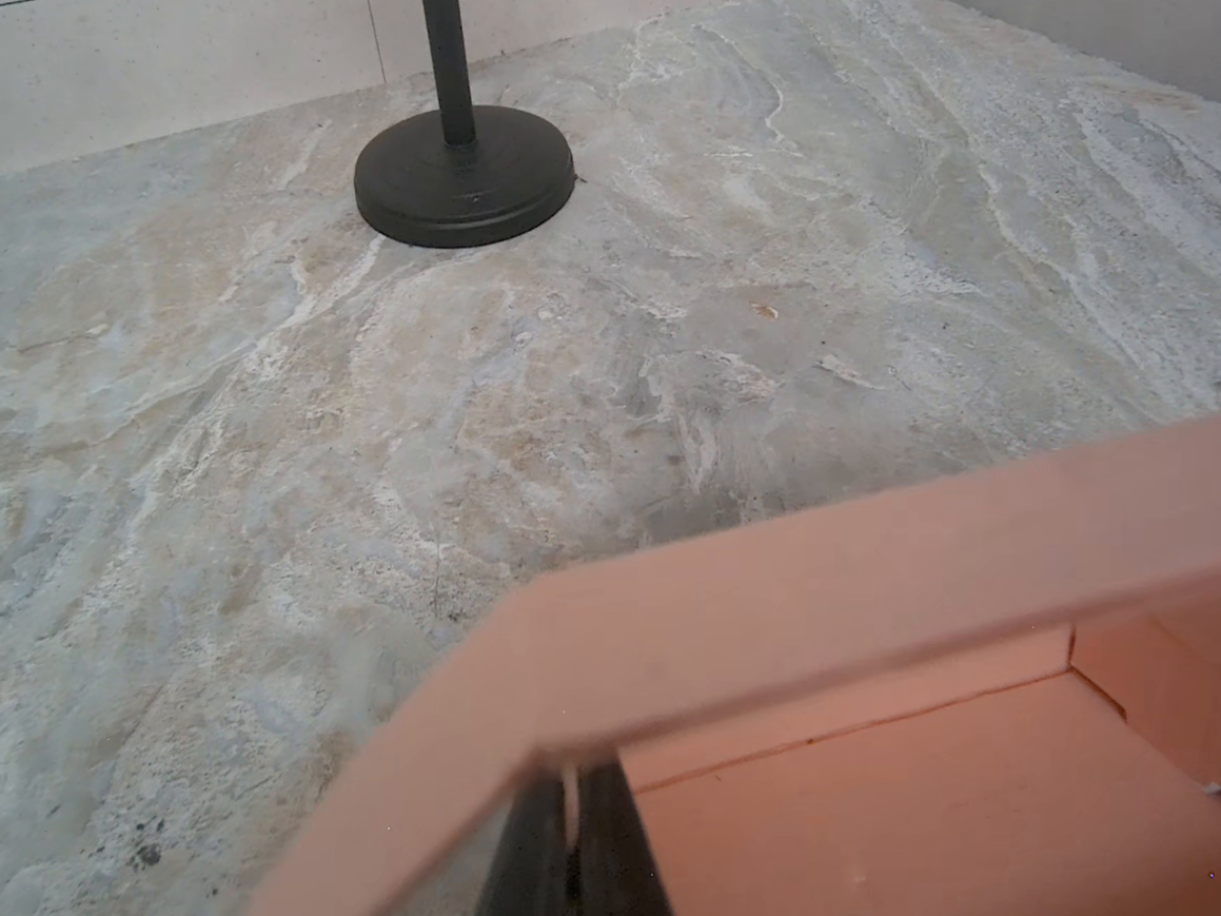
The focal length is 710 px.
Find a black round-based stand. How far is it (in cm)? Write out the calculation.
Pixel: (439, 195)
Edge pixels: (354, 190), (573, 164)
Size in pixels = √((573 − 354)² + (190 − 164)²) = 221 px
True size ≈ 11.0 cm
Distance from the camera = focal length × true size / size in pixels = 710 × 11.0 / 221 = 35.3 cm
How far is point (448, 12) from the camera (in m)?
0.318
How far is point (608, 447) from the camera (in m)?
0.253
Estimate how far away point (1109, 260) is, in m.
0.317
